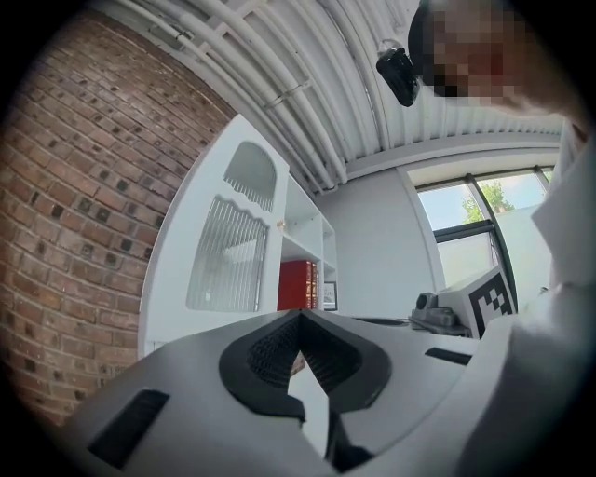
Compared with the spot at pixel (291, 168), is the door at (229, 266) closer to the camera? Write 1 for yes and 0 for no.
1
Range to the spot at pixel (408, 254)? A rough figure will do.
105 cm
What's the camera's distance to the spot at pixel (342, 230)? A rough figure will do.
146 cm
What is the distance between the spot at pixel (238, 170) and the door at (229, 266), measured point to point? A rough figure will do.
27 cm
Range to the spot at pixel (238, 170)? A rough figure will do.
36 cm
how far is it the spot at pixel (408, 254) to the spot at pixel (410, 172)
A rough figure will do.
99 cm
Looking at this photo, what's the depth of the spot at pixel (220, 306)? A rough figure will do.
26 cm
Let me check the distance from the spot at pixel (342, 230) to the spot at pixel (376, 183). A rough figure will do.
69 cm
